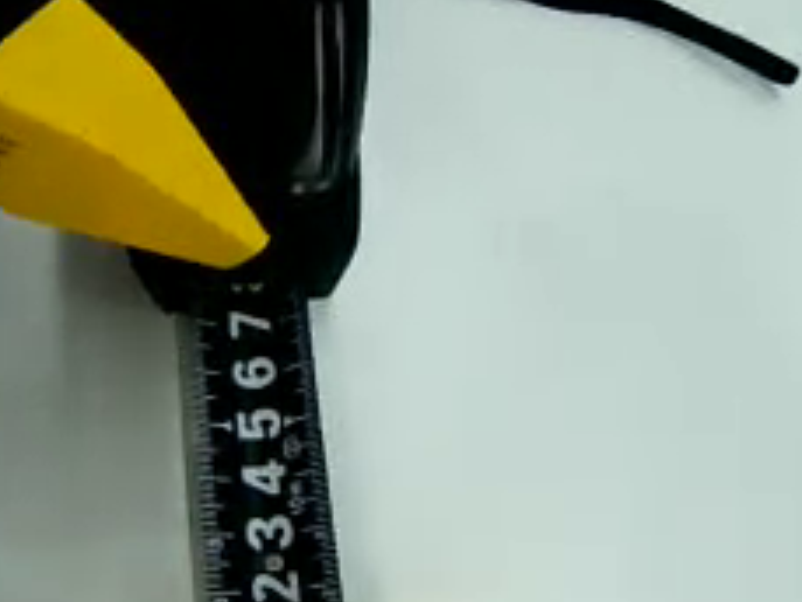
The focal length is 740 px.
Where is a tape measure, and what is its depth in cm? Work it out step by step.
Location: (264, 544)
Edges: (189, 507), (325, 497)
Size in pixels = sqrt((325 - 189)^2 + (507 - 497)^2) = 136 px
True size: about 2.3 cm
Distance from the camera = focal length * true size / size in pixels = 740 * 2.3 / 136 = 12.5 cm
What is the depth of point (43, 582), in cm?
12.9
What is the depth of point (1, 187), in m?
0.093
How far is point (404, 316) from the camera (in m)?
0.152
